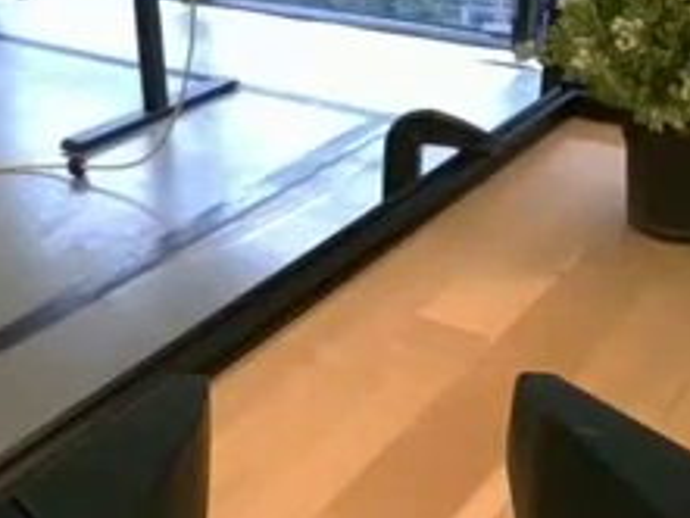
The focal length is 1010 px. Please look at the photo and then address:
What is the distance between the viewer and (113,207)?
8.853 feet

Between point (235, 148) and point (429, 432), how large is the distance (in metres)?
2.69

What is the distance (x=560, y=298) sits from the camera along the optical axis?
580 mm

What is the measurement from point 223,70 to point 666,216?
317.9cm

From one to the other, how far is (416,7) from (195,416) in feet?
12.60

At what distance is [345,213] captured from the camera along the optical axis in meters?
2.66

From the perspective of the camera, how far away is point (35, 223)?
2613mm

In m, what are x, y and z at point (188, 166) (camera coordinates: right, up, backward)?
(-0.462, 0.272, -2.944)

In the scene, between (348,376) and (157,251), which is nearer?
(348,376)

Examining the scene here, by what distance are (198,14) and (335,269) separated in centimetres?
366.3

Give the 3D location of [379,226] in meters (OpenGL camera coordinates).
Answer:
(0.020, 0.021, -0.633)

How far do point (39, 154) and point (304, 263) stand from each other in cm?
261.2

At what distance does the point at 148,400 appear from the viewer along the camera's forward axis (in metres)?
0.10

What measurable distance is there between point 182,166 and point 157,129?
0.35 metres

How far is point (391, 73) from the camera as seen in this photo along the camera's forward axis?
11.939ft

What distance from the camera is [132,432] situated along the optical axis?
89mm

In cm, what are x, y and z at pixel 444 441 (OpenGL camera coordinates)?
(4.4, -8.3, -46.5)

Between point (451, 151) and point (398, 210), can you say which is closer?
point (398, 210)

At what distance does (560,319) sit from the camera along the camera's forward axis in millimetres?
559

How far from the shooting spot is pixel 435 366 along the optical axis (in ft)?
1.70

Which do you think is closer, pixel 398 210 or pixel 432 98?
pixel 398 210

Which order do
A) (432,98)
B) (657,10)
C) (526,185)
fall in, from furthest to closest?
(432,98) → (526,185) → (657,10)

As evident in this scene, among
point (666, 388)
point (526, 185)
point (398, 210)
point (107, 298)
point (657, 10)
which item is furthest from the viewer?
point (107, 298)
